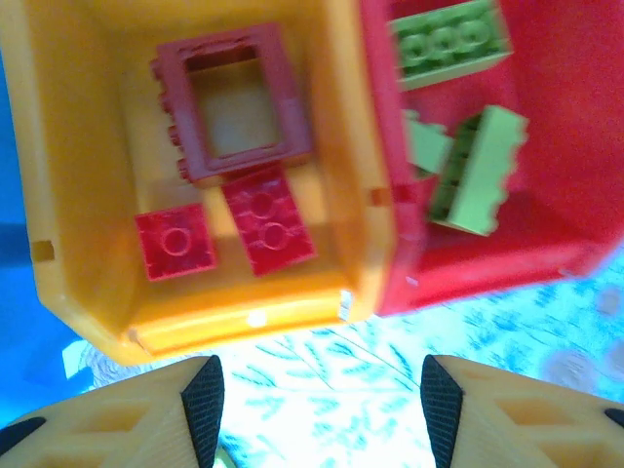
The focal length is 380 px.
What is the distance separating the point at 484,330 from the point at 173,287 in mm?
177

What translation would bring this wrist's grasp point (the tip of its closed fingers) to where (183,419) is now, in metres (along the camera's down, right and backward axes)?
(0.000, -0.026, 0.024)

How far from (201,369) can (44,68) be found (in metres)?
0.118

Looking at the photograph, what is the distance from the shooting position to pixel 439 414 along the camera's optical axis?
8.2 centimetres

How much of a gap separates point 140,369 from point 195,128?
0.421 feet

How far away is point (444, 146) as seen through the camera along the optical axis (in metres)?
0.185

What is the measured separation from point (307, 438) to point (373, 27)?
0.669 feet

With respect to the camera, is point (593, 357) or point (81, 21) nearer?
point (81, 21)

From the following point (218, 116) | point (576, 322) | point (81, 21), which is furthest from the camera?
point (576, 322)

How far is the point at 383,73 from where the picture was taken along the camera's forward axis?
0.135 m

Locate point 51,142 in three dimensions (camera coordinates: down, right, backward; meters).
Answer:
(-0.031, -0.088, -0.125)

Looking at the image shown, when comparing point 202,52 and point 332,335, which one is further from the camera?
point 332,335

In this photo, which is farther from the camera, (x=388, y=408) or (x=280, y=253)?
(x=388, y=408)

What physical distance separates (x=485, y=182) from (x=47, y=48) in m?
0.191

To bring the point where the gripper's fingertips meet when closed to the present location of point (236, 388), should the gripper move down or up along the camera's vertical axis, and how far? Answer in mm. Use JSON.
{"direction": "down", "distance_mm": 49}

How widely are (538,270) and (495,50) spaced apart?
0.383 feet

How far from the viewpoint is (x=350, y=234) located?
6.42 inches

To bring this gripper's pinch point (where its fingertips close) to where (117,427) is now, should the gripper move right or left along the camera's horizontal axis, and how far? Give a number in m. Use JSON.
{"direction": "left", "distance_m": 0.039}

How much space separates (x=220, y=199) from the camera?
20.2 cm

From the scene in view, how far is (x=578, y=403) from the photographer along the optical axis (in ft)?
0.213

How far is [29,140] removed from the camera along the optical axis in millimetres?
121

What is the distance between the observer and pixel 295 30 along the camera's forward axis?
198mm

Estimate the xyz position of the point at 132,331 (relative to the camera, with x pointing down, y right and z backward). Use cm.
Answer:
(4.0, -7.6, -15.6)

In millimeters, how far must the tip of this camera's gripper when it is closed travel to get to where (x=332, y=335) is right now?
121

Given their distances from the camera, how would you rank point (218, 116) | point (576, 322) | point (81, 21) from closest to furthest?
point (81, 21), point (218, 116), point (576, 322)

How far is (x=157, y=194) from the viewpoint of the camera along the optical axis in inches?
7.78

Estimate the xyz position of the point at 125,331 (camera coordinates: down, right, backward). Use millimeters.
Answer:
(40, -78, -155)
